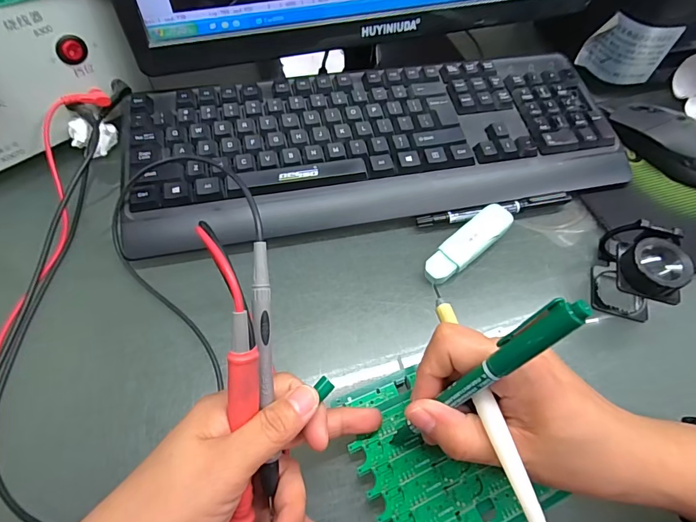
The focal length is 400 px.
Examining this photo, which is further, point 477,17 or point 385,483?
point 477,17

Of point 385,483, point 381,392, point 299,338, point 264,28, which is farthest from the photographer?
point 264,28

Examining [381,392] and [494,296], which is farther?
[494,296]

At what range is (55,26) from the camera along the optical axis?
0.307 meters

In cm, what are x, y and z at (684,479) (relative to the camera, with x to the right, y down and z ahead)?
(15.9, 10.3, 19.0)

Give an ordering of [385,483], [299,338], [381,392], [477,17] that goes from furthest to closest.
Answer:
[477,17] > [299,338] > [381,392] > [385,483]

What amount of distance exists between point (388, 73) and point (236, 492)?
0.363 meters

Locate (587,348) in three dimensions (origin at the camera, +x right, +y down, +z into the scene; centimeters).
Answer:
(17.4, 6.4, 29.5)

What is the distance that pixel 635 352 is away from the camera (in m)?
0.298

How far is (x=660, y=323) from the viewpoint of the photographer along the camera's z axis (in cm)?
30.8

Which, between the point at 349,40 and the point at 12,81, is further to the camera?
the point at 349,40

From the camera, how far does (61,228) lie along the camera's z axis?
1.054 feet

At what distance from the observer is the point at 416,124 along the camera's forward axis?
36.2cm

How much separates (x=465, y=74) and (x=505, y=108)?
51 millimetres

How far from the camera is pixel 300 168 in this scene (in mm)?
332

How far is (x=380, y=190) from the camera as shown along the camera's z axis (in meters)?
0.338

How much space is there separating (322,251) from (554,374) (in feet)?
0.626

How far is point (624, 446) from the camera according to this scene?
19.1cm

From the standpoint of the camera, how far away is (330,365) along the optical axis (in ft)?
0.913

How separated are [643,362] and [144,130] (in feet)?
1.404

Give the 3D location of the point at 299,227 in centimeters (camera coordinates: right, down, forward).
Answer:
(-3.9, -2.7, 32.6)

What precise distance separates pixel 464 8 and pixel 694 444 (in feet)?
1.264

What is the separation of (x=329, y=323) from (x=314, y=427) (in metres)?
0.095
